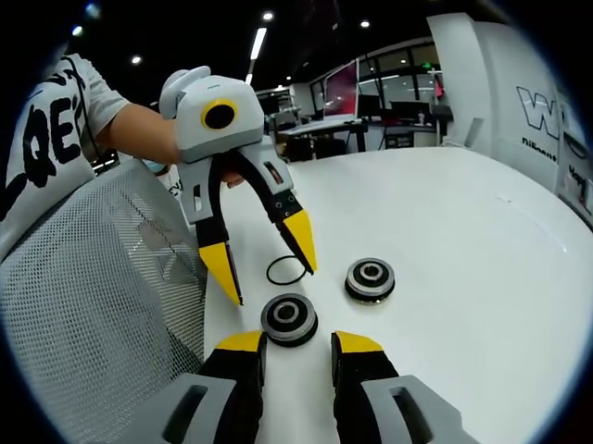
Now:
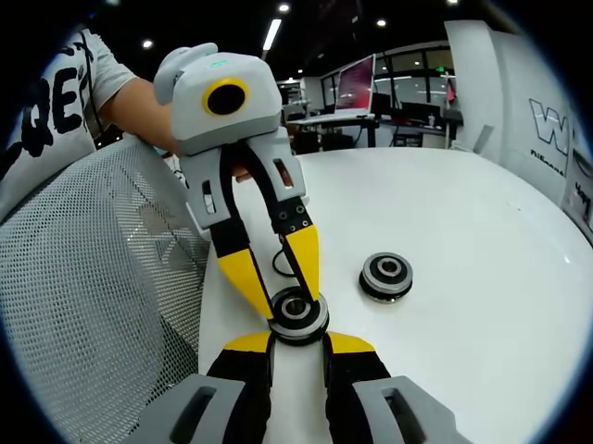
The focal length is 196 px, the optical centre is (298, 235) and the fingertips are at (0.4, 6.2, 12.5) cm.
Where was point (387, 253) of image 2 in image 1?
[370, 259]
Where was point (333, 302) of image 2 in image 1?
[319, 306]
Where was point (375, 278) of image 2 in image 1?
[358, 283]
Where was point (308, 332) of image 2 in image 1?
[299, 334]
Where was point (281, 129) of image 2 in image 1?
[265, 138]
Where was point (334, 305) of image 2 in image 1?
[322, 309]
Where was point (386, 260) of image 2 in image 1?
[368, 265]
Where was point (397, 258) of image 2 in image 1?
[378, 263]
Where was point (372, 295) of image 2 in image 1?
[358, 298]
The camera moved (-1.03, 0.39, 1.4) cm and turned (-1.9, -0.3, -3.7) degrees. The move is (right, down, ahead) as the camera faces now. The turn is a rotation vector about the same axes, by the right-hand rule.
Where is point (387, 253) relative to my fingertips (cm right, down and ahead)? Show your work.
Match in image 1: (370, 259)
Lens distortion: too large to triangulate
Depth by eye: about 15.2 cm
Right of the camera: about 7.4 cm
Down from the camera: about 1.5 cm
Offset = (right, down, depth) - fingertips = (7.4, 1.5, 15.2) - (0.4, 6.2, 12.5) = (7.0, -4.7, 2.7) cm
Between the fingers? no
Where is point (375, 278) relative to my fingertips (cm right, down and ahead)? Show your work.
Match in image 1: (358, 283)
Lens distortion: too large to triangulate
Depth by eye: about 13.4 cm
Right of the camera: about 5.6 cm
Down from the camera: about 3.2 cm
Offset = (right, down, depth) - fingertips = (5.6, 3.2, 13.4) - (0.4, 6.2, 12.5) = (5.2, -3.0, 0.9) cm
Between the fingers? no
